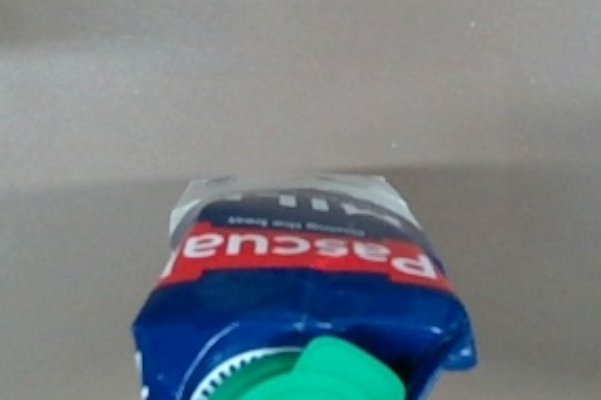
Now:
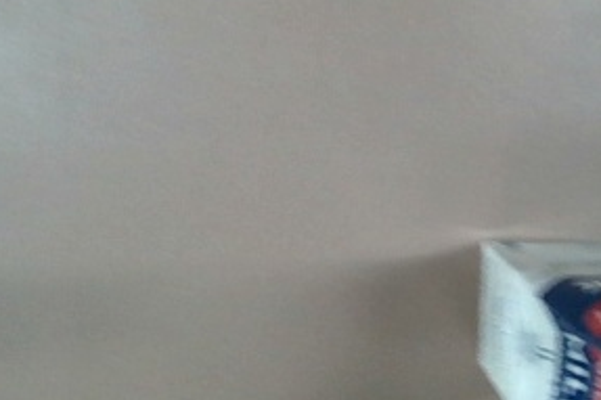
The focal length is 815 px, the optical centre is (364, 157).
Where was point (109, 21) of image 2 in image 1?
[343, 27]
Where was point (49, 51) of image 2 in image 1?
[275, 61]
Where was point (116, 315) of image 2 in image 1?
hidden
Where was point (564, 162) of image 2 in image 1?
out of view
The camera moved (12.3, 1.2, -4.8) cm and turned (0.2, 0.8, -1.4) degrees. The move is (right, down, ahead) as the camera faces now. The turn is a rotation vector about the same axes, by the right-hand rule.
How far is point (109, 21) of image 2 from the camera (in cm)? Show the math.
Same point in image 1: (343, 27)
Lens distortion: small
Without the rotation = (343, 27) rotated by (-0.2, -0.8, 1.4) degrees = (335, 29)
Parallax in x = 335 − 109 = 226 px
Pixels from centre = 335 − 364 = -29 px
Depth = (focal length × move right − pixels from centre × move ahead) / parallax = (815 × 12.3 − (-29) × (-4.8)) / 226 = (10024.5 − 139.2) / 226 = 9885.3 / 226 = 43.7 cm
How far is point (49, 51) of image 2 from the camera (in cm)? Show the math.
Same point in image 1: (275, 61)
Lens distortion: small
Without the rotation = (275, 61) rotated by (-0.2, -0.8, 1.4) degrees = (266, 61)
Parallax in x = 266 − 49 = 217 px
Pixels from centre = 266 − 364 = -98 px
Depth = (focal length × move right − pixels from centre × move ahead) / parallax = (815 × 12.3 − (-98) × (-4.8)) / 217 = (10024.5 − 470.4) / 217 = 9554.1 / 217 = 44.0 cm
